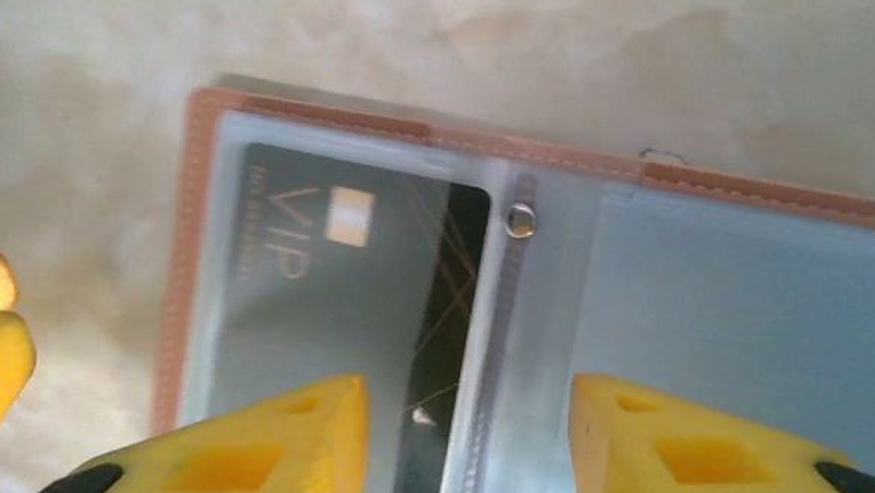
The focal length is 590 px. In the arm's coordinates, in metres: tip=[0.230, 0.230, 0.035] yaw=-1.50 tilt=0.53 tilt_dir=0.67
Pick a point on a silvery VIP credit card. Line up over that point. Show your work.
Silvery VIP credit card: pixel (324, 265)
Where the gripper would land: (505, 359)
Gap right in the image ≈ -0.037 m
Gap up in the image ≈ 0.018 m
Image right, in the arm's axes = (cos(yaw), sin(yaw)) = (cos(-1.50), sin(-1.50)) = (0.071, -0.997)
Image up, in the arm's axes = (-sin(yaw), cos(yaw)) = (0.997, 0.071)
Move = gap right × image right + gap up × image up = -0.037 × (0.071, -0.997) + 0.018 × (0.997, 0.071) = (0.015, 0.038) m
Goal = tip + move = (0.230, 0.230) + (0.015, 0.038) = (0.245, 0.268) m
Distance to move = √(0.015² + 0.038²) = 0.041 m
Lined up already (within 0.02 m)? 0.041 ≥ 0.02, so no
